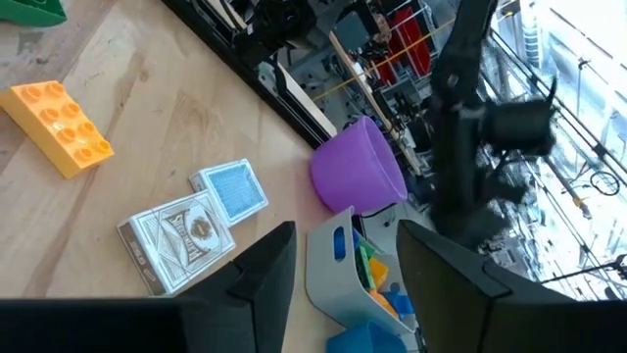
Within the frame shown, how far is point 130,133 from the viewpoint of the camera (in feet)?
0.94

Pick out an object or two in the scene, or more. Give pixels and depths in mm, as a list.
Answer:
- cards [205,216]: 296 mm

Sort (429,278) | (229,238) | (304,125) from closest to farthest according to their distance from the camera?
(429,278) < (229,238) < (304,125)

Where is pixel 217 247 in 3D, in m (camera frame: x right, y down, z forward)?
(-0.091, 0.065, 0.295)

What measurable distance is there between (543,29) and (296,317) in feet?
16.25

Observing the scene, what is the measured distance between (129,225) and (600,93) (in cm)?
472.6

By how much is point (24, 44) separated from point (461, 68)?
16.60 inches

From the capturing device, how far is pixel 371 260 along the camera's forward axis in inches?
19.73

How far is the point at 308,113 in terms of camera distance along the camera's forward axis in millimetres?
674

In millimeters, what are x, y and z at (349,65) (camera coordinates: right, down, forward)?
(222, -745, 2110)

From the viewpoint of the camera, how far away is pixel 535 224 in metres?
3.85

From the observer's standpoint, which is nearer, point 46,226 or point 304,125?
point 46,226

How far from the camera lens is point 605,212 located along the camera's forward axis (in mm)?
3523

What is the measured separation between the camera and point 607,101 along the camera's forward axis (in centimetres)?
342.8

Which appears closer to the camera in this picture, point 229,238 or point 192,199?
point 192,199

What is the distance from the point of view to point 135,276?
0.24 metres

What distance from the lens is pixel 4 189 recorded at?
0.624 feet

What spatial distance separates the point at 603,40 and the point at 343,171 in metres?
4.44
